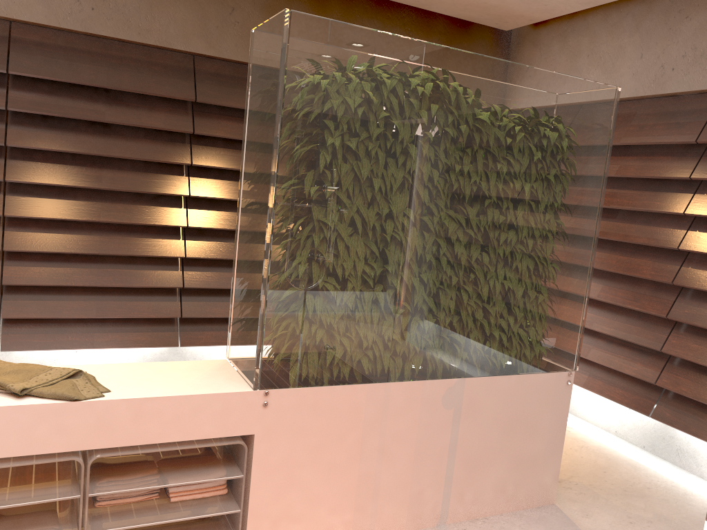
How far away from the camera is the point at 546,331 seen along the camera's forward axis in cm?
253

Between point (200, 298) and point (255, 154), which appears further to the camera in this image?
point (200, 298)

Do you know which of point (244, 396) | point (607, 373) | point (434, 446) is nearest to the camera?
point (244, 396)

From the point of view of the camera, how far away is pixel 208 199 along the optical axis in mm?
3876

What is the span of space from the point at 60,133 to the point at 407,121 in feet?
7.42

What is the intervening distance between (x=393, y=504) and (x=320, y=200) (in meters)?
1.20

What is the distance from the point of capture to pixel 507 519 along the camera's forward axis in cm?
254

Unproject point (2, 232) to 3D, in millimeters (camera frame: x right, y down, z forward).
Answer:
(-1935, -177, 3375)

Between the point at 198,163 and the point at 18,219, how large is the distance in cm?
104

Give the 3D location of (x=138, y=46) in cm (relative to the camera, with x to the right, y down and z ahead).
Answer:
(-127, -129, 361)

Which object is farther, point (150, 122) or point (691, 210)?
point (150, 122)

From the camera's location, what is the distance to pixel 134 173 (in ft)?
11.9

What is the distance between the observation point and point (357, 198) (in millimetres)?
2049

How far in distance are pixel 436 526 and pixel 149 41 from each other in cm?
301

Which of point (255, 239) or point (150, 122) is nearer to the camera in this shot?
point (255, 239)

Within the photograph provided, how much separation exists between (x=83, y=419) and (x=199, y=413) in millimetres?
335

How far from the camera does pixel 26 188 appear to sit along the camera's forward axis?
341 centimetres

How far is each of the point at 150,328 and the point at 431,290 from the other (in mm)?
2220

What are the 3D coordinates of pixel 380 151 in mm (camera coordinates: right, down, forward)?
(92, -382, 2061)

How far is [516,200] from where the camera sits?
7.70ft

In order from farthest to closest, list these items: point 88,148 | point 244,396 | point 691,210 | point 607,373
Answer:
point 607,373 > point 88,148 > point 691,210 > point 244,396

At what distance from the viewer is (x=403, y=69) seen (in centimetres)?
205

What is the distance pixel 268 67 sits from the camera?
1961mm
